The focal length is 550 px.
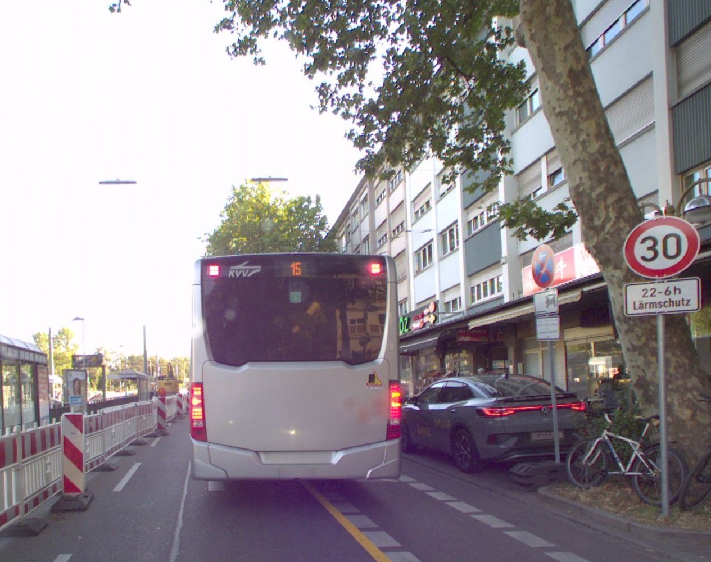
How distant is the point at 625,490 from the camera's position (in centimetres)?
677

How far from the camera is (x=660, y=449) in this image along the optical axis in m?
6.47

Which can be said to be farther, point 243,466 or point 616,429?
point 616,429

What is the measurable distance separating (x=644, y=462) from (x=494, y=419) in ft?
8.27

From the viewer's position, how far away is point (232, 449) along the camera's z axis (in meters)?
5.97

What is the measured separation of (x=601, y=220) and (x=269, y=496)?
492 centimetres

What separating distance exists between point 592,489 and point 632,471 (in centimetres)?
62

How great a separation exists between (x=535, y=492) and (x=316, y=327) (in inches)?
147

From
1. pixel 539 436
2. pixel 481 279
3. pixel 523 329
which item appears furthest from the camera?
pixel 481 279

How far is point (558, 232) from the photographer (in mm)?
7838

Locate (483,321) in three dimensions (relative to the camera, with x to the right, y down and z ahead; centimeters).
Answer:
(384, 137, 1860)

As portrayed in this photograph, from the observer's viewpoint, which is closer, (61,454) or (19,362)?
(61,454)

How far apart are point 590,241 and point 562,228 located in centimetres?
87

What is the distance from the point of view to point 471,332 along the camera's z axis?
71.4 feet

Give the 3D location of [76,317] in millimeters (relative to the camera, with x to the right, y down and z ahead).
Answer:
(-12228, 1399, 22133)

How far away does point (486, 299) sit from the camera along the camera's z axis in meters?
23.1

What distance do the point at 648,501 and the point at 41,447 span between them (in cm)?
703

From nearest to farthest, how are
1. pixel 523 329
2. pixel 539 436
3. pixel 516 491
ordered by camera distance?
pixel 516 491 → pixel 539 436 → pixel 523 329

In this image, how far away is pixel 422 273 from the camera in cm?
3061

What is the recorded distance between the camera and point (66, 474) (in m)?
6.12

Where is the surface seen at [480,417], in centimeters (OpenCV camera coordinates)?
(189, 214, 891)

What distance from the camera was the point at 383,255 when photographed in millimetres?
6835

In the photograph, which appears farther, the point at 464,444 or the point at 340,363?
the point at 464,444
